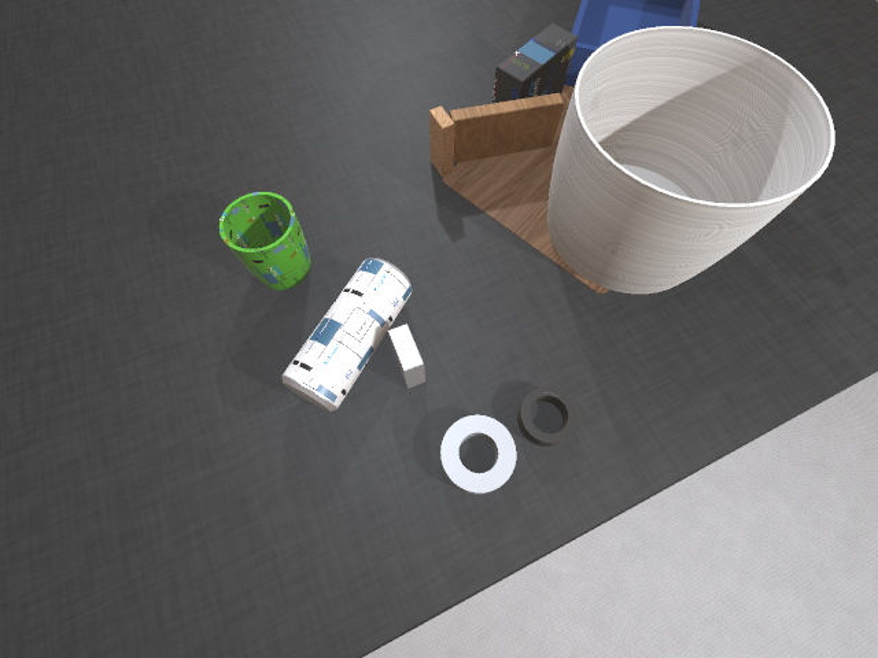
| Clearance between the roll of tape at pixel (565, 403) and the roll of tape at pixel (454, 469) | 13 millimeters |
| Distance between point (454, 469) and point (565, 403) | 108 millimeters |
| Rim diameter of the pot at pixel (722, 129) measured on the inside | 185 millimeters |
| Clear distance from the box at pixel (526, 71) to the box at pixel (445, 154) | 80 millimeters |
